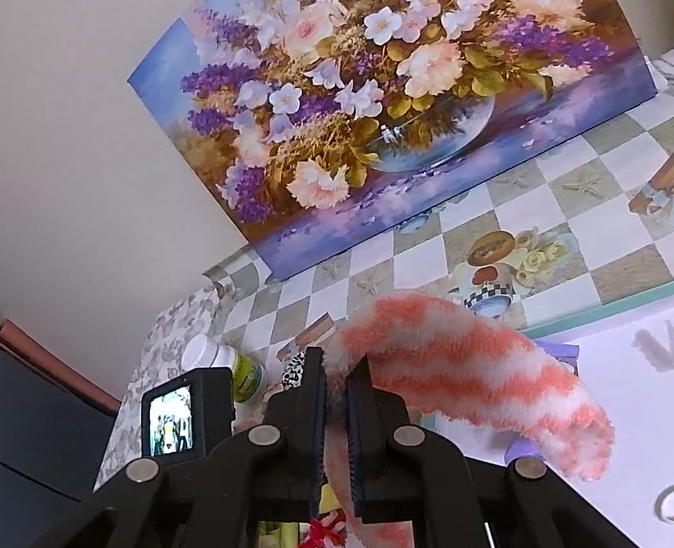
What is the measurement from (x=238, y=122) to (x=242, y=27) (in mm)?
128

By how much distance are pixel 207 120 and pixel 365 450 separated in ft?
1.676

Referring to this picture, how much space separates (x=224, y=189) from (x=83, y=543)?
0.536m

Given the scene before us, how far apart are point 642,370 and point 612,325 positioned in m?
0.044

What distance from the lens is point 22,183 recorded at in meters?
0.658

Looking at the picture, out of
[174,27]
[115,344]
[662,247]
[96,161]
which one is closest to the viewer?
[662,247]

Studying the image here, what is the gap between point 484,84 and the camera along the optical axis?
0.372 metres

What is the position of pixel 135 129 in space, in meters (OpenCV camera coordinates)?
(-0.335, -0.236, 0.561)

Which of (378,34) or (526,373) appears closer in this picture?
(526,373)

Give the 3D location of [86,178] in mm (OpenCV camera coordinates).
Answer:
(-490, -182, 642)

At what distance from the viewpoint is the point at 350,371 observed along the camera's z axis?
0.106 metres

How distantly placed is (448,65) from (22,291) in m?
1.349

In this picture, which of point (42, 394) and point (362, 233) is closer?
point (362, 233)

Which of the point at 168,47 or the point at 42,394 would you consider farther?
the point at 42,394

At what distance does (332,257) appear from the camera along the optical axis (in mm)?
556

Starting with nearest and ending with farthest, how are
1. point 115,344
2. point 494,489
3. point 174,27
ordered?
point 494,489
point 174,27
point 115,344

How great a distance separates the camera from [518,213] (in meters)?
0.374

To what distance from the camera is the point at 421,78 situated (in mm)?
388

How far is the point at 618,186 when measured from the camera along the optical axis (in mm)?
299

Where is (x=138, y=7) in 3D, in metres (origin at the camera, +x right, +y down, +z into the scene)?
(-0.278, -0.371, 0.406)

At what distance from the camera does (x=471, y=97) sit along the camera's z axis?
0.384 metres

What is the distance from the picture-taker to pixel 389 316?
0.111 m

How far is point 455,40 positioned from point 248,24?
0.802ft
